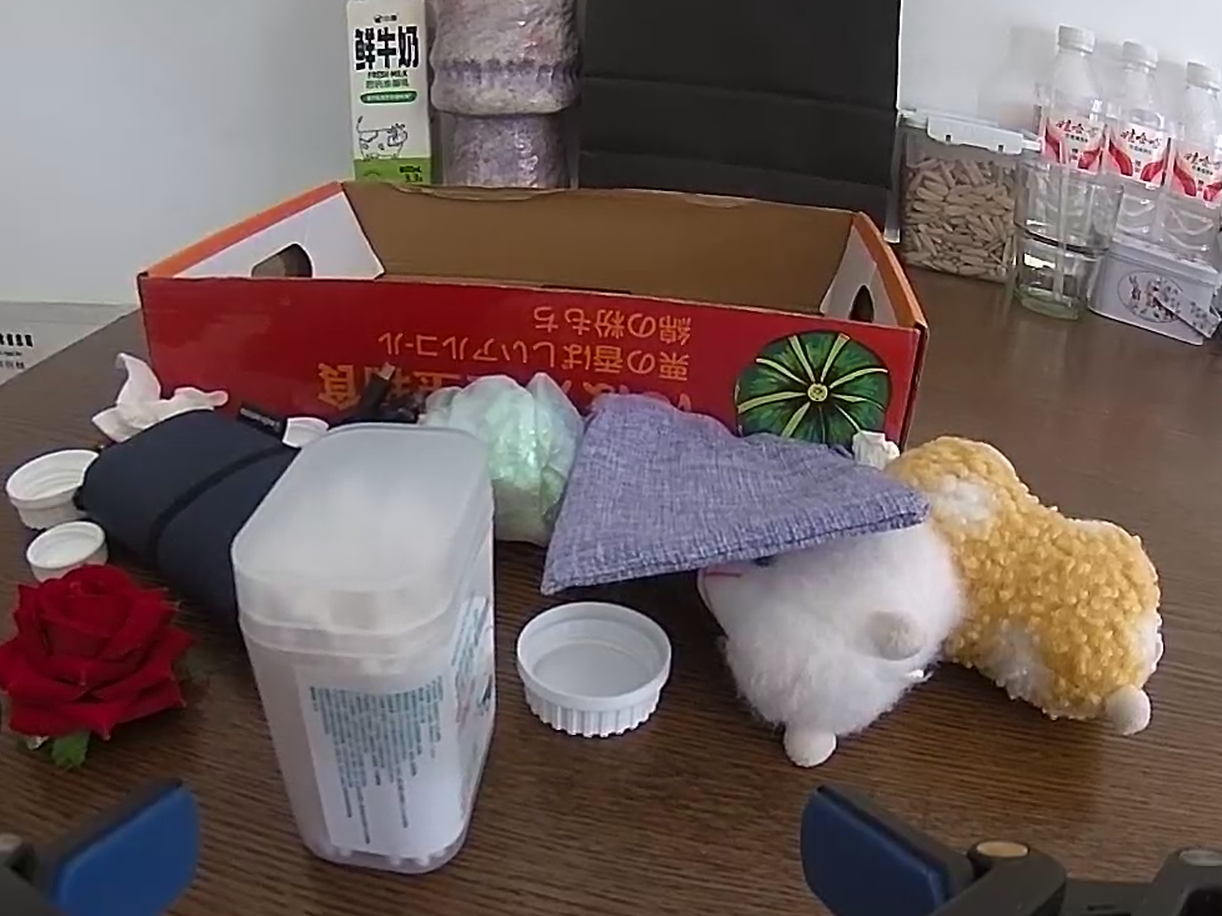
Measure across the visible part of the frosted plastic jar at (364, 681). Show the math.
True span ≈ 10.1 cm
Endpoints: (360, 425), (368, 869)
Span in pixels = √((368 − 360)² + (869 − 425)²) = 444 px
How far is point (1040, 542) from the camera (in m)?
0.226
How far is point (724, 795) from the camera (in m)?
0.226
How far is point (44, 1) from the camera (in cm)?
91.9
